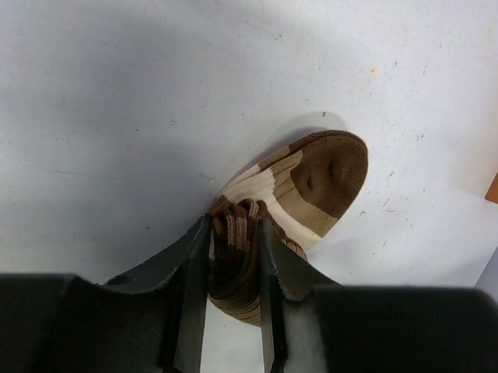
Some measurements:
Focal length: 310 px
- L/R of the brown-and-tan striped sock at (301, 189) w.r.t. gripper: Right.
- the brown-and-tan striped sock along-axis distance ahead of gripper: 2.6 centimeters.
